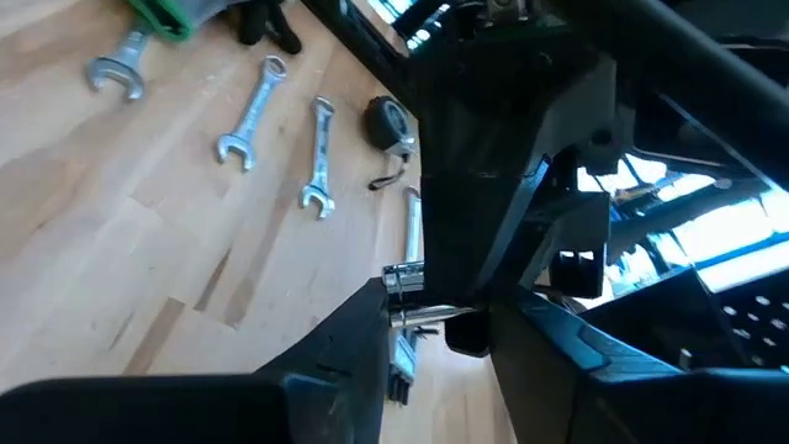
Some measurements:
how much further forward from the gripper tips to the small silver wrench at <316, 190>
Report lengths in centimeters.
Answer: 22.6 cm
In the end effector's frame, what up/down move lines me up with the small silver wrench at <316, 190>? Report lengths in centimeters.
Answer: 3.4 cm down
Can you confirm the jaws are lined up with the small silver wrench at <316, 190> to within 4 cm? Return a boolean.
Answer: false
